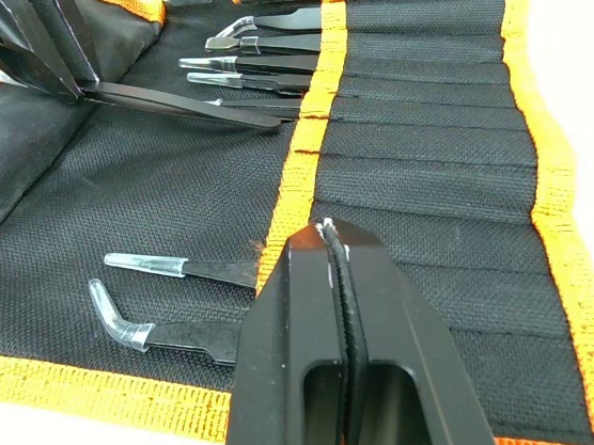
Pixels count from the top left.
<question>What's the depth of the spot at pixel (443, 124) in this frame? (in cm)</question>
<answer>13cm</answer>
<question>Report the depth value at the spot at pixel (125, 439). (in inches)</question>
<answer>3in</answer>
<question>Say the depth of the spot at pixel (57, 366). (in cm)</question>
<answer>9cm</answer>
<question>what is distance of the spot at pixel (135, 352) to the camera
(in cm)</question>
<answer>9cm</answer>
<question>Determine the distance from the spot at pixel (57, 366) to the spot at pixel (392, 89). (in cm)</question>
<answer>13cm</answer>
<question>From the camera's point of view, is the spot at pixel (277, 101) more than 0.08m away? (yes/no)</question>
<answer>yes</answer>
